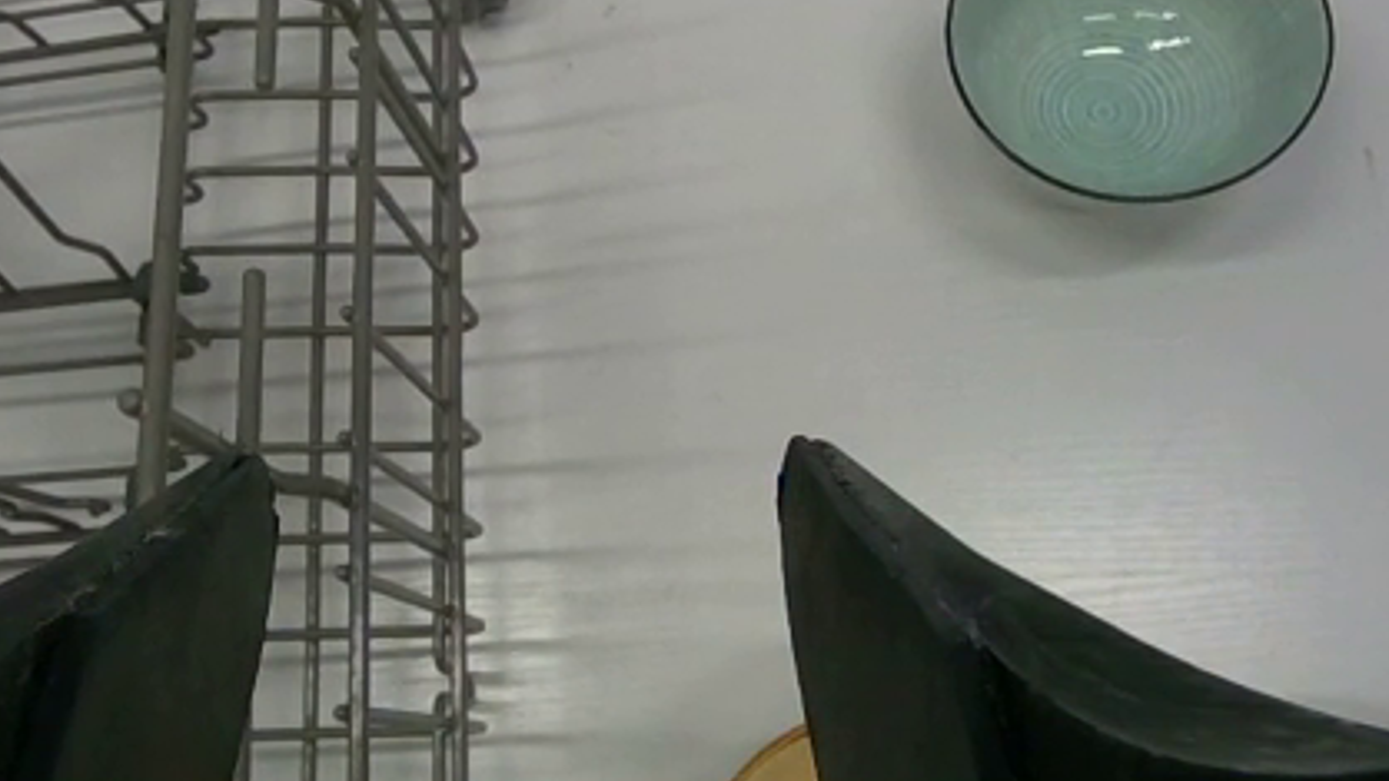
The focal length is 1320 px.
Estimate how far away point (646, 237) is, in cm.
46.2
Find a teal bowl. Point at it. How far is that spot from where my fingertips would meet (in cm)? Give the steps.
Where the fingertips would meet: at (525, 479), depth ~ 14.9 cm
Teal bowl: at (1138, 18), depth ~ 42.4 cm
Ahead = object depth - fingertip depth = 42.4 - 14.9 = 27.5 cm
Right of the fingertips ~ 18.9 cm
Down from the fingertips ~ -11.4 cm
Total distance = sqrt(ahead**2 + right**2 + down**2) = sqrt(27.5**2 + 18.9**2 + (-11.4)**2) = 35.3 cm
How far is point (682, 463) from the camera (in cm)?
43.6
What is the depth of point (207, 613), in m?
0.120
